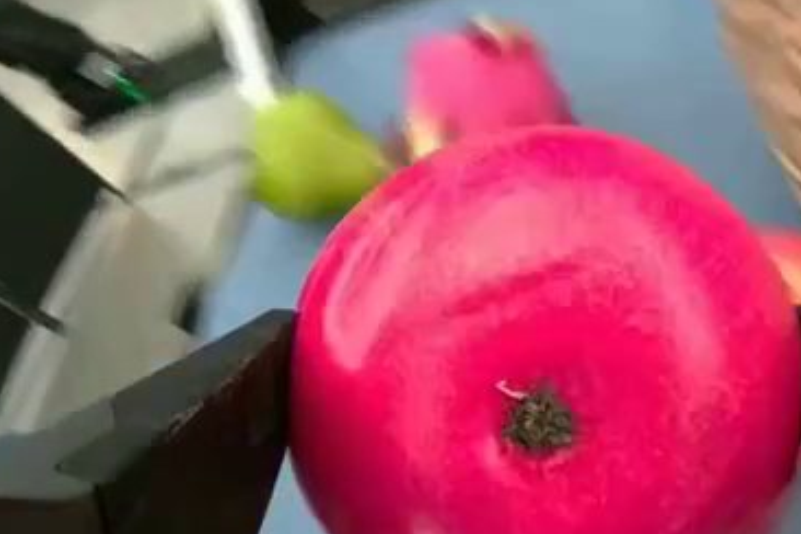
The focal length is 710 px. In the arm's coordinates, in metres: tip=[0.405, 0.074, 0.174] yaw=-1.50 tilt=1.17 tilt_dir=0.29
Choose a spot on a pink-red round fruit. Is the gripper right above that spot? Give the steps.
Pink-red round fruit: at (546, 362)
Going straight down, the gripper lands at: (537, 333)
Offset right in the image ≈ 0.008 m
Offset up in the image ≈ -0.017 m
Image right, in the arm's axes = (cos(yaw), sin(yaw)) = (cos(-1.50), sin(-1.50)) = (0.071, -0.997)
Image up, in the arm's axes = (-sin(yaw), cos(yaw)) = (0.997, 0.071)
Move = offset right * image right + offset up * image up = 0.008 * (0.071, -0.997) + (-0.017) * (0.997, 0.071) = (-0.016, -0.009) m
New position = tip + move = (0.405, 0.074) + (-0.016, -0.009) = (0.389, 0.065) m
Length of the move = sqrt((-0.016)^2 + (-0.009)^2) = 0.018 m
Lined up (within 0.02 m)? 0.018 < 0.02, so yes
